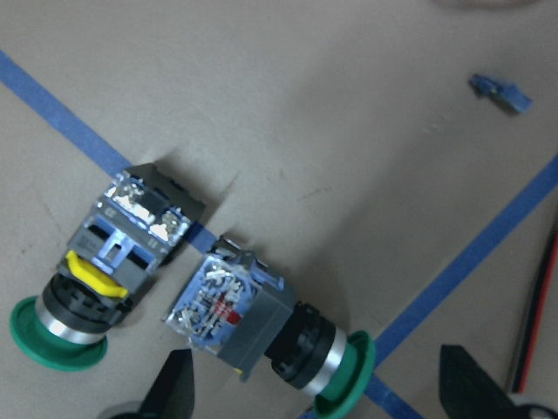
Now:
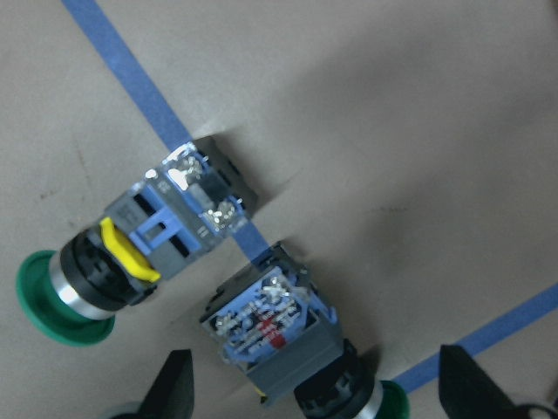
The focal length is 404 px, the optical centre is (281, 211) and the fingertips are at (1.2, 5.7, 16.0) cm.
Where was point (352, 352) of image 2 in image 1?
[312, 313]
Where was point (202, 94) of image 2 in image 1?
[137, 129]
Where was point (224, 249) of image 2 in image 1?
[188, 258]
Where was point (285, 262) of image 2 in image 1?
[226, 249]
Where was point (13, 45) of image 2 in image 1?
out of view
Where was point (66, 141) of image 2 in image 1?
[32, 199]
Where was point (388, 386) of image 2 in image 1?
[357, 336]
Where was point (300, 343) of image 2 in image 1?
[252, 313]
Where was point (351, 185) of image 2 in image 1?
[286, 177]
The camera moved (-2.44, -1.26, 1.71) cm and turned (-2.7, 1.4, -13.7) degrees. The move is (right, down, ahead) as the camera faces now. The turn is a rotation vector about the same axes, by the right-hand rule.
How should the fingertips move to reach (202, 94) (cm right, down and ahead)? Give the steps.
Same point in image 1: (137, 129)
Lens distortion: small
Without the rotation = (137, 129) rotated by (2.7, -1.4, 13.7) degrees = (150, 75)
Shift in x = 150 - 202 = -52 px
Pixels from centre = 150 - 281 = -131 px
Depth = (focal length · move right - pixels from centre · move ahead) / shift = (404 · (-2.44) - (-131) · 1.71) / (-52) = (-985.76 - (-224.01)) / (-52) = -761.75 / (-52) = 14.6 cm
Right of the camera = (x - centre x) · depth / focal length = (202 - 281) · 14.6 / 404 = -2.9 cm
Down from the camera = (y - centre y) · depth / focal length = (94 - 211) · 14.6 / 404 = -4.2 cm
Offset = (right, down, depth) - fingertips = (-2.9, -4.2, 14.6) - (1.2, 5.7, 16.0) = (-4.1, -9.9, -1.4) cm
Between the fingers? no
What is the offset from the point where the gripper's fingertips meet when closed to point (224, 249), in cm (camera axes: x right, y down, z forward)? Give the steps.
Same point in image 1: (188, 258)
Lens distortion: small
Without the rotation = (188, 258) rotated by (2.7, -1.4, 13.7) degrees = (172, 215)
Shift in x = 172 - 224 = -52 px
Pixels from centre = 172 - 281 = -109 px
Depth = (focal length · move right - pixels from centre · move ahead) / shift = (404 · (-2.44) - (-109) · 1.71) / (-52) = (-985.76 - (-186.39)) / (-52) = -799.37 / (-52) = 15.4 cm
Right of the camera = (x - centre x) · depth / focal length = (224 - 281) · 15.4 / 404 = -2.2 cm
Down from the camera = (y - centre y) · depth / focal length = (249 - 211) · 15.4 / 404 = 1.4 cm
Offset = (right, down, depth) - fingertips = (-2.2, 1.4, 15.4) - (1.2, 5.7, 16.0) = (-3.4, -4.3, -0.6) cm
Between the fingers? no
